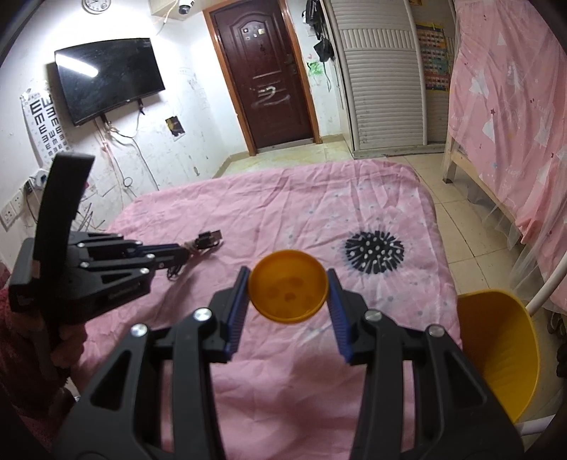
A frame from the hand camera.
Of the pink sheet at pixel [283, 212] and the dark wooden door at pixel [265, 81], which has the smaller depth?
the pink sheet
Of the louvred wardrobe at pixel [382, 81] and the tiled floor at pixel [460, 219], which has the smaller depth?
the tiled floor
Of the surface at [257, 113] and the orange cup at pixel [287, 291], which has the smaller depth?
the orange cup at pixel [287, 291]
